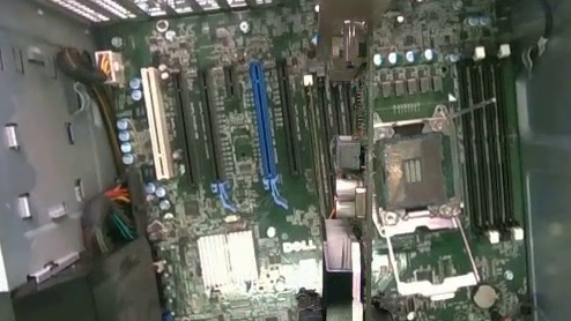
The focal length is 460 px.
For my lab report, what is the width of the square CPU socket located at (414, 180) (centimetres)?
approximately 5.0 cm
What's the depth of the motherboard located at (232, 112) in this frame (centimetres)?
approximately 36.3 cm
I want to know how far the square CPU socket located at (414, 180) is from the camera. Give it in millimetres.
approximately 374 mm
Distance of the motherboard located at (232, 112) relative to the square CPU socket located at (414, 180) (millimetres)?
approximately 157 mm
